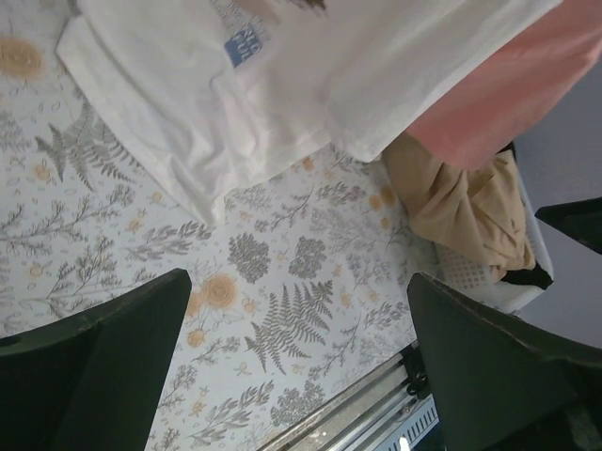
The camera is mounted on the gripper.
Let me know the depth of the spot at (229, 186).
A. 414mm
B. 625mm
A. 414mm
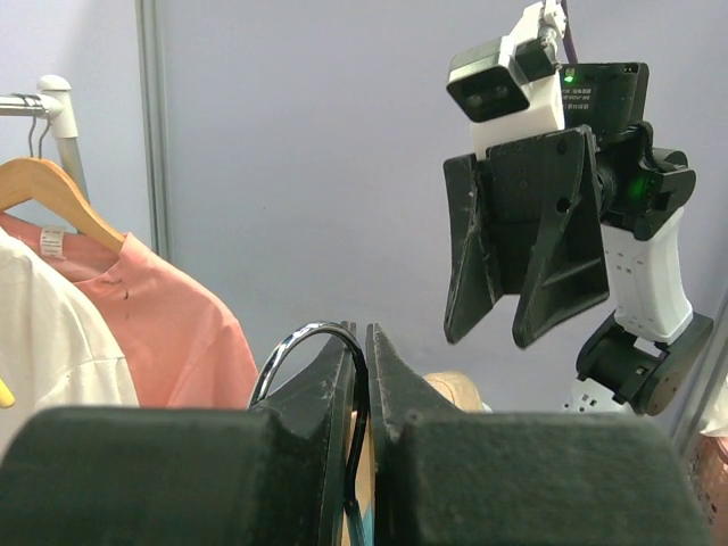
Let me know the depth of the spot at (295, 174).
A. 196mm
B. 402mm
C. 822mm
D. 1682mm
C. 822mm
